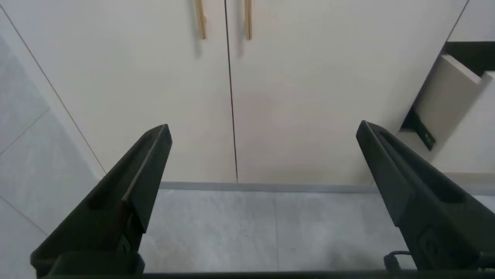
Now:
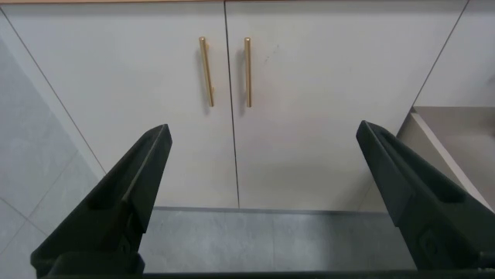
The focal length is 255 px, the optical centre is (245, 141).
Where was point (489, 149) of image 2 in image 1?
out of view
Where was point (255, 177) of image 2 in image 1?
[256, 143]
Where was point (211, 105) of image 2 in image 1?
[203, 38]
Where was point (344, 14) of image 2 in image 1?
out of view
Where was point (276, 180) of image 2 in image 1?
[279, 146]
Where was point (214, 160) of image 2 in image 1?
[208, 119]
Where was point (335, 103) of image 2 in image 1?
[351, 40]
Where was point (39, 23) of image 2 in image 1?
out of view
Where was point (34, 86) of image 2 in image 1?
out of view
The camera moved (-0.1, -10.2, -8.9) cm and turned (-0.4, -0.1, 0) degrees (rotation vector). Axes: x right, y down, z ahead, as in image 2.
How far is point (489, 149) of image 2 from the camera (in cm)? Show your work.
In image 1: out of view, so can't triangulate
Depth ≈ 62.4 cm
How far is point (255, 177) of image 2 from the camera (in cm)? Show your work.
In image 1: (256, 143)
Lens distortion: small
Without the rotation = (256, 143) rotated by (0.4, 0.1, 0) degrees = (256, 141)
Disparity in y = 141 − 177 = -36 px
Pixels from centre = 141 − 141 = 0 px
Depth = (focal length × move down − pixels from centre × move ahead) / disparity = (255 × (-10.2) − 0 × (-8.9)) / (-36) = (-2601 − 0) / (-36) = -2601 / (-36) = 72.2 cm
